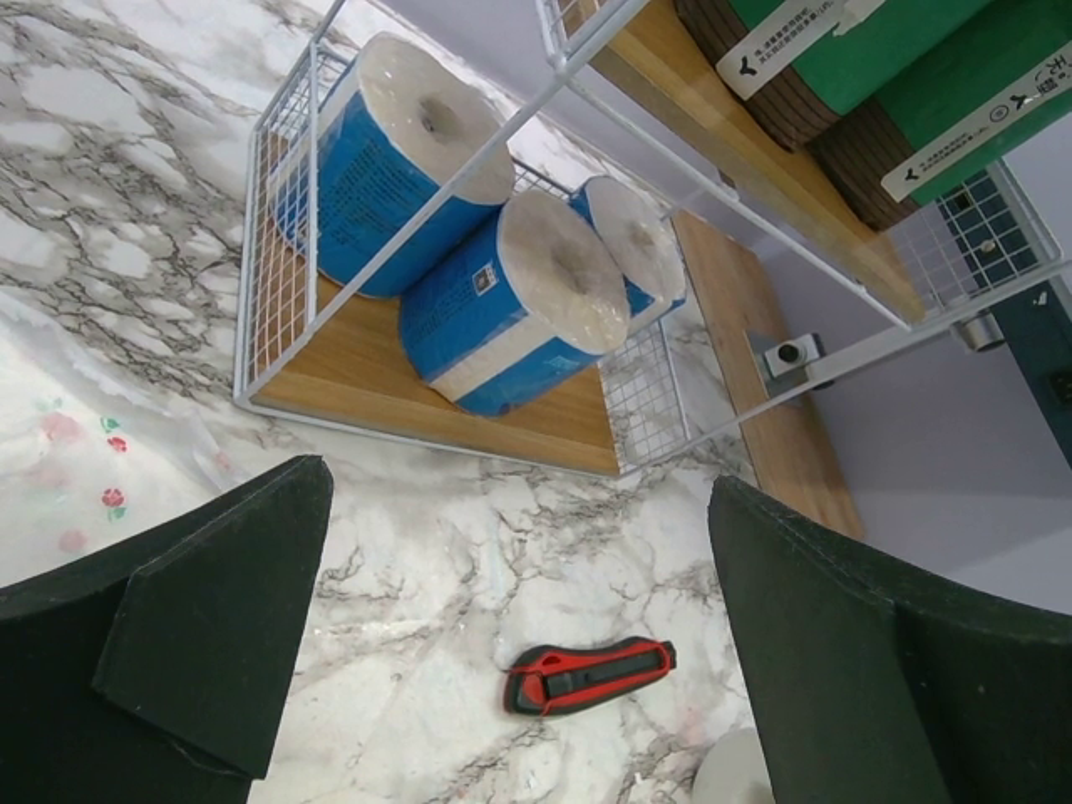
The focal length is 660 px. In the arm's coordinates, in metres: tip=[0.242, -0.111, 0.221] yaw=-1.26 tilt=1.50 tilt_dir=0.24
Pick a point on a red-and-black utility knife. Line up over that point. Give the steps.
Red-and-black utility knife: pixel (553, 679)
Going straight down, the gripper lands at: (191, 662)
Gap right in the picture ≈ 0.197 m
Gap up in the picture ≈ 0.019 m, after correcting for the viewing angle (in raw pixels, the point is below the landing spot)
Picture right, in the arm's axes = (cos(yaw), sin(yaw)) = (cos(-1.26), sin(-1.26)) = (0.306, -0.952)
Picture up, in the arm's axes = (-sin(yaw), cos(yaw)) = (0.952, 0.306)
Move = gap right × picture right + gap up × picture up = 0.197 × (0.306, -0.952) + 0.019 × (0.952, 0.306) = (0.078, -0.182) m
Goal = tip + move = (0.242, -0.111) + (0.078, -0.182) = (0.320, -0.293) m
Distance to move = √(0.078² + (-0.182)²) = 0.198 m
Lined up already (within 0.02 m)? 0.198 ≥ 0.02, so no
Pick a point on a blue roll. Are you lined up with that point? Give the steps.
Blue roll: pixel (642, 243)
Going straight down, the gripper lands at: (191, 662)
Gap right in the picture ≈ 0.192 m
Gap up in the picture ≈ 0.304 m
Picture right, in the arm's axes = (cos(yaw), sin(yaw)) = (cos(-1.26), sin(-1.26)) = (0.306, -0.952)
Picture up, in the arm's axes = (-sin(yaw), cos(yaw)) = (0.952, 0.306)
Move = gap right × picture right + gap up × picture up = 0.192 × (0.306, -0.952) + 0.304 × (0.952, 0.306) = (0.348, -0.090) m
Goal = tip + move = (0.242, -0.111) + (0.348, -0.090) = (0.590, -0.201) m
Distance to move = √(0.348² + (-0.090)²) = 0.359 m
Lined up (within 0.02 m)? 0.359 ≥ 0.02, so no
